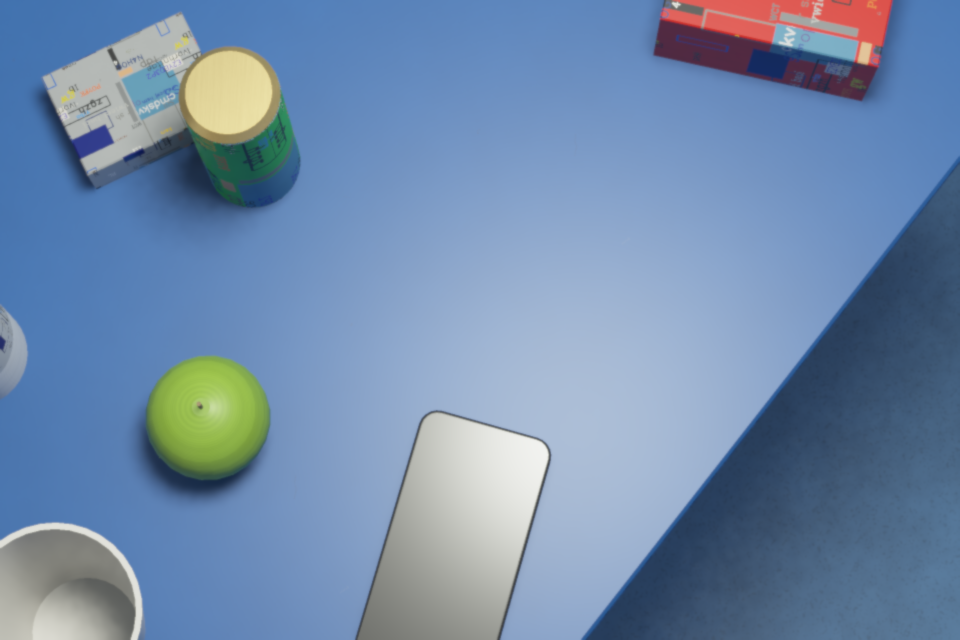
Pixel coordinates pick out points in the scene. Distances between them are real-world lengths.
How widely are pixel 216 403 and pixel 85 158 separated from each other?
16.9cm

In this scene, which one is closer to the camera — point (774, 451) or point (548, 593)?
point (548, 593)

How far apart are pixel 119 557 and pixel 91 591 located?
0.349ft

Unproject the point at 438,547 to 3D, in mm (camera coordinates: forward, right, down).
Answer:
(1304, -23, 125)

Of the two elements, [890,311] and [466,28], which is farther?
[890,311]

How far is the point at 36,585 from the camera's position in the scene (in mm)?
1282

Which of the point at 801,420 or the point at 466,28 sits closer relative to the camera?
the point at 466,28

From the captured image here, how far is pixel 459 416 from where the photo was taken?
4.335 ft

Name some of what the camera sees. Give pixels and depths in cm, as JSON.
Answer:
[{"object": "can", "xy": [240, 126], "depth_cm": 122.6}]

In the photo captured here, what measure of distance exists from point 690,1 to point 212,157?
0.912 feet

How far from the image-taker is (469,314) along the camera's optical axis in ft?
4.400

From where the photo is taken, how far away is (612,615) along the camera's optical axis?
6.687ft

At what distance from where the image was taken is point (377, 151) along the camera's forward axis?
1.362m

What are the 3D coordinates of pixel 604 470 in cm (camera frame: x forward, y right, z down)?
(132.1, 6.9, 8.4)

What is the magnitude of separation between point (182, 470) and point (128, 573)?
9.3 centimetres

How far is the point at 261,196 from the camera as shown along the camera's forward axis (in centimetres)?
133.1

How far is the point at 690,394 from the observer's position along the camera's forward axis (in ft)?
4.363

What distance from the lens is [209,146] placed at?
124.2 centimetres
